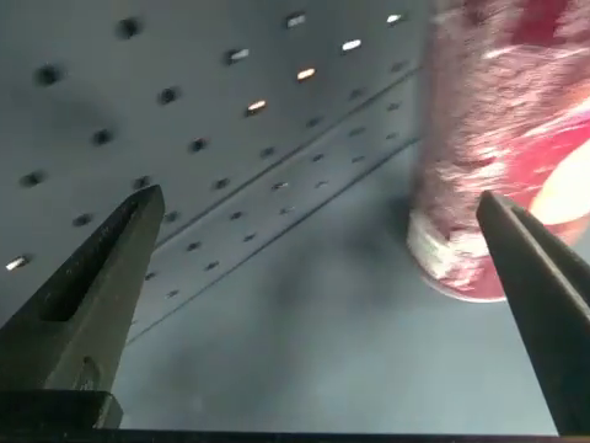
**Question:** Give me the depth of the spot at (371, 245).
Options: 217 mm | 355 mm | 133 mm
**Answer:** 217 mm

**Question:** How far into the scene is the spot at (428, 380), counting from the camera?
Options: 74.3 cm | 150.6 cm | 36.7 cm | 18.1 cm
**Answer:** 18.1 cm

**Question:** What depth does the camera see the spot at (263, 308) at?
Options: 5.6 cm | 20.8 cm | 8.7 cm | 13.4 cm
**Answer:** 20.8 cm

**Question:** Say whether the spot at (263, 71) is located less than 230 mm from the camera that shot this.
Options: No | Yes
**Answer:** Yes

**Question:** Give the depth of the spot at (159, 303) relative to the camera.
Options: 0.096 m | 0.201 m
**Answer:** 0.201 m

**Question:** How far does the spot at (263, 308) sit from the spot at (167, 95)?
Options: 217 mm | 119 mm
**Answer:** 119 mm

